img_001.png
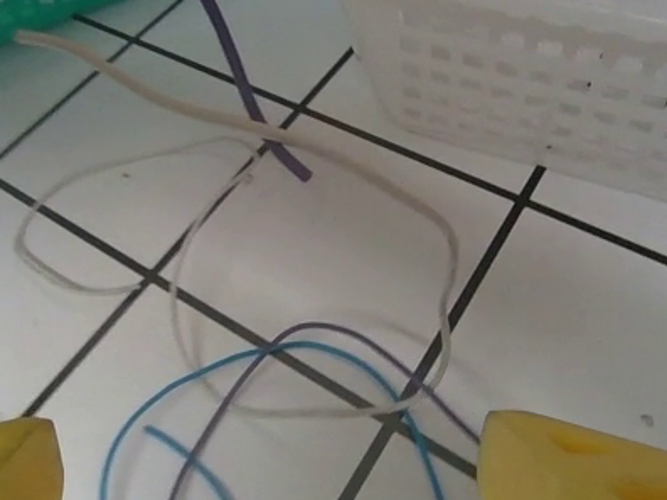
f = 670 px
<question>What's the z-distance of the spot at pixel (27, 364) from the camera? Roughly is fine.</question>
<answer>~9in</answer>
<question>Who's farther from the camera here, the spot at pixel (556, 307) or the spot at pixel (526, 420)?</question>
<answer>the spot at pixel (556, 307)</answer>
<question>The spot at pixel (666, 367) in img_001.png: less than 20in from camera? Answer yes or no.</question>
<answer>yes</answer>
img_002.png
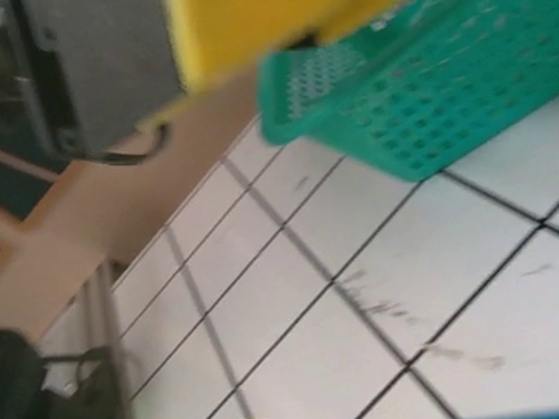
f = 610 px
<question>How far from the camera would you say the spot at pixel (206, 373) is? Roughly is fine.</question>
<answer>~18in</answer>
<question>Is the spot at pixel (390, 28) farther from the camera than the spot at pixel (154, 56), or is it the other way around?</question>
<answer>the spot at pixel (390, 28)</answer>
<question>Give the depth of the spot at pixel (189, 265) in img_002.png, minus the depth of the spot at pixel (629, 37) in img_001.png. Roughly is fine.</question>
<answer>17in</answer>
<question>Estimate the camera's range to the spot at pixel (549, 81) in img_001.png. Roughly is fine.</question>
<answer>~8in</answer>
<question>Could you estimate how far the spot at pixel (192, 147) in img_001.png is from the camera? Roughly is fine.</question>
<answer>~11in</answer>
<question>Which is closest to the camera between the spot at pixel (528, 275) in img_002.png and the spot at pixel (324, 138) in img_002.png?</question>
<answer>the spot at pixel (528, 275) in img_002.png</answer>
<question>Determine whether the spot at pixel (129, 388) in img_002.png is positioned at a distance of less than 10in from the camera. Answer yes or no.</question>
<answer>no</answer>
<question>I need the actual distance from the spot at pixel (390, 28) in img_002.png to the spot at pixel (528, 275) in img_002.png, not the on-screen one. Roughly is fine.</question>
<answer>~11in</answer>
